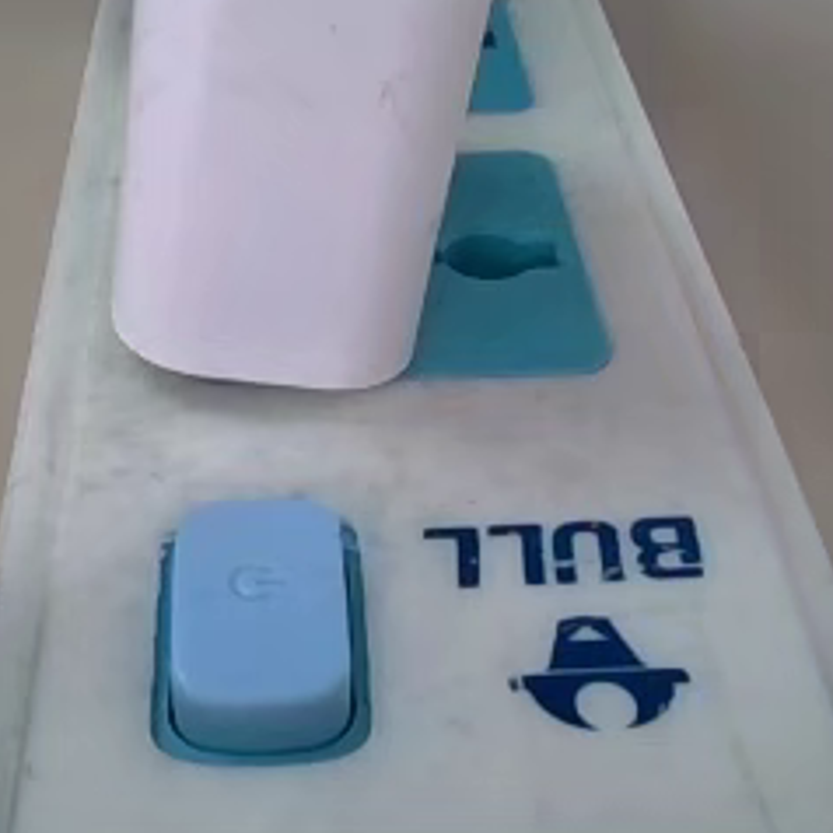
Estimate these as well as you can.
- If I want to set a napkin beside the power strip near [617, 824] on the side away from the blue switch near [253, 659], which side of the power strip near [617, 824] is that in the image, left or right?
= right
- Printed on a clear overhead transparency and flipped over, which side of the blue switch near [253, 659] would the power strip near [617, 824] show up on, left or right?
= left
